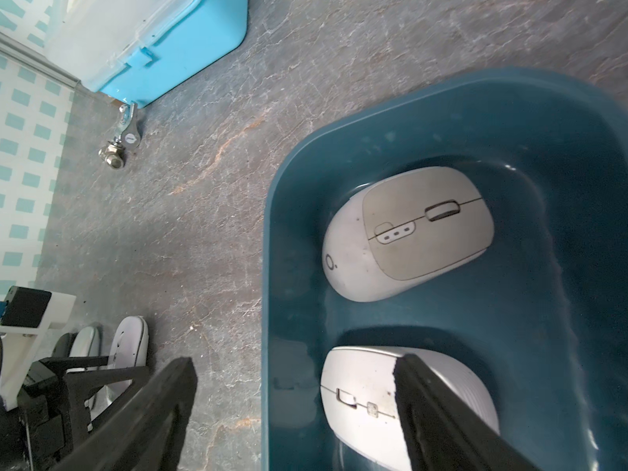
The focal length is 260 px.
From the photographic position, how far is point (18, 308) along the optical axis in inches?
8.36

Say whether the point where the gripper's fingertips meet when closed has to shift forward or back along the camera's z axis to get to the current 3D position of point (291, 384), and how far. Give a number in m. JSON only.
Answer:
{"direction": "forward", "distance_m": 0.068}

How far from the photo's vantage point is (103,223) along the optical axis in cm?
42.7

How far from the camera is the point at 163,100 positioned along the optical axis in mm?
389

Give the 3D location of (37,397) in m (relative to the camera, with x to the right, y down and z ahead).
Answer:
(-0.237, 0.130, 0.211)

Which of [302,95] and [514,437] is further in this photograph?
[302,95]

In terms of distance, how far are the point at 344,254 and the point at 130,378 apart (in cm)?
28.4

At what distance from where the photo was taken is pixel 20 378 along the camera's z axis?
212mm

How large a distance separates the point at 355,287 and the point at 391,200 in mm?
56

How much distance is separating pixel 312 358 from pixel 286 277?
0.057 meters

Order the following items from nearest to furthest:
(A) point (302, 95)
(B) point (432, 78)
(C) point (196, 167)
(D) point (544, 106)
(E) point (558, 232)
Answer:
(D) point (544, 106) < (E) point (558, 232) < (B) point (432, 78) < (A) point (302, 95) < (C) point (196, 167)

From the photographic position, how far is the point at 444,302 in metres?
0.172

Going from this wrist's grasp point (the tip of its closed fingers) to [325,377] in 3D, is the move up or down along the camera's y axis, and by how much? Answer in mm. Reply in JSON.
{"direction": "down", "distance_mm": 42}

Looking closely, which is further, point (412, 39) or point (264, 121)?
point (264, 121)

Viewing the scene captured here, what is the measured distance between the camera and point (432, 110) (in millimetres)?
142

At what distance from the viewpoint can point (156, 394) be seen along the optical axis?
6.9 cm

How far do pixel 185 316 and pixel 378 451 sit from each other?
23.0 centimetres

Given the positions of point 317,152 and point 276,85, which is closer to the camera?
point 317,152

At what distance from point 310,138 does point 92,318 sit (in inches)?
17.93

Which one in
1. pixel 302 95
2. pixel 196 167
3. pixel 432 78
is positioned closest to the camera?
pixel 432 78

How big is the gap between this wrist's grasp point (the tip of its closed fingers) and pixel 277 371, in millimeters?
67

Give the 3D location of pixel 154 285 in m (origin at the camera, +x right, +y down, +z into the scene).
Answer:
(-0.208, 0.060, 0.328)

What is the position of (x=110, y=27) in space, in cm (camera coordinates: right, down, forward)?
(-23.5, -22.4, 27.8)

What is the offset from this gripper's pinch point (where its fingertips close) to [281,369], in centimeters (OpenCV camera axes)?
(-1.3, 2.7, 6.3)

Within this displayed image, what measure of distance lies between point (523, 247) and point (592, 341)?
4.8 cm

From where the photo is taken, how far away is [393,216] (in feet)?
0.515

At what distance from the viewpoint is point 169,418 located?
7.6 centimetres
